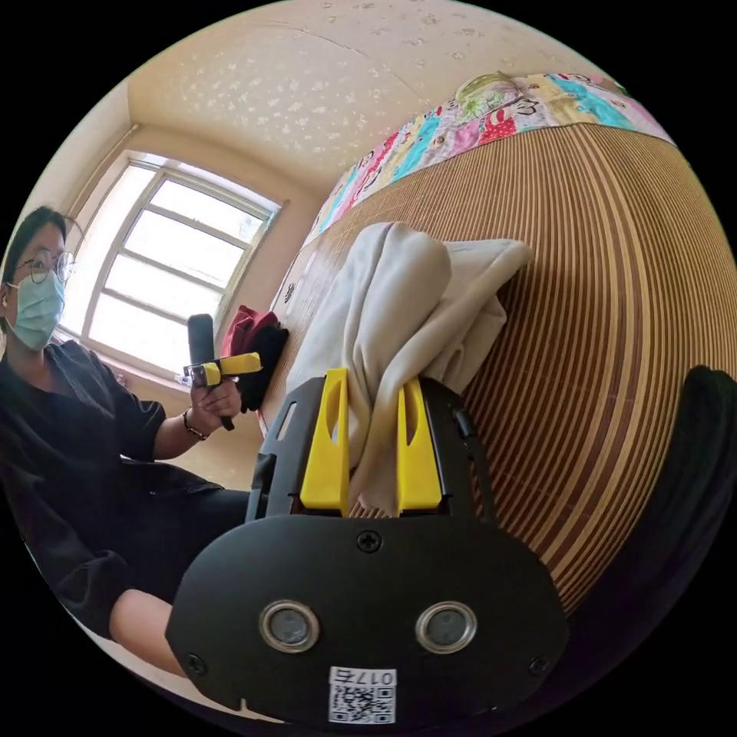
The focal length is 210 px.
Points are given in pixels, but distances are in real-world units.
(1) How much is the distance from the spot at pixel (433,467) to the spot at pixel (548,286)?
Solution: 20.1 cm.
(2) Which is more close to camera, the spot at pixel (530,512) or the spot at pixel (548,286)?
Solution: The spot at pixel (530,512).
(3) Distance from camera to the spot at pixel (246,313) minus distance to the spot at pixel (511,521): what is it?
Solution: 67.7 cm.
(4) depth from camera for the spot at pixel (266,208)
Solution: 155.3 cm.
(5) From where this photo was taken, how far away is the spot at pixel (433,467)?
Solution: 6.9 cm.
(6) i need the depth for the spot at pixel (533,328)
Solution: 15.4 cm.
